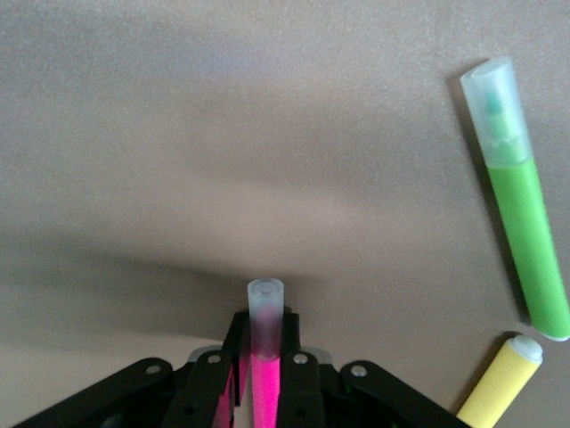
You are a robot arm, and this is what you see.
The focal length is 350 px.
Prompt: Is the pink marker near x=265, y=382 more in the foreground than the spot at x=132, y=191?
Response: No

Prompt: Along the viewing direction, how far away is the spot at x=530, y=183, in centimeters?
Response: 12.6

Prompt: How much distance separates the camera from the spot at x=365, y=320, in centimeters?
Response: 16.3

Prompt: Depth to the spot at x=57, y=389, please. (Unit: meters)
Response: 0.173

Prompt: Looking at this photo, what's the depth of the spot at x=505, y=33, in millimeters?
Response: 115

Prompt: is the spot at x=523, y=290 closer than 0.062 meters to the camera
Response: No

